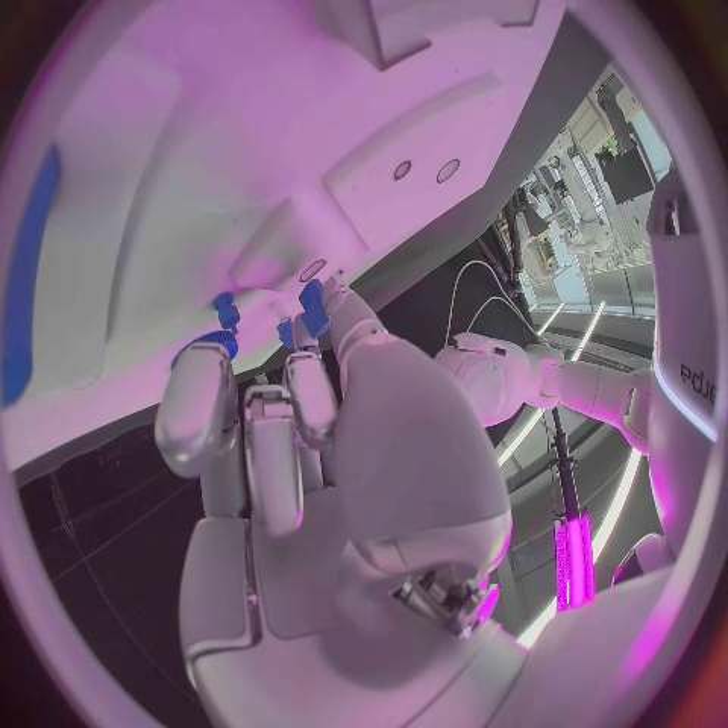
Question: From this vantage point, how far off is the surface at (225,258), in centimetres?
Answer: The camera is 8.7 cm from the surface at (225,258).

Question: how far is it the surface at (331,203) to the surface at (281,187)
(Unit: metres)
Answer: Somewhere around 0.036 m.

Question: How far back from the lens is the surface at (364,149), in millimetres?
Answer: 78 mm from the camera.

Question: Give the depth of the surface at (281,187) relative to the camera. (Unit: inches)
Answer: Around 2.9 in.

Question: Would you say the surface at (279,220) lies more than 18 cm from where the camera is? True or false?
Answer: false

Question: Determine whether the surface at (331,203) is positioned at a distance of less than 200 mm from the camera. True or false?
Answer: true

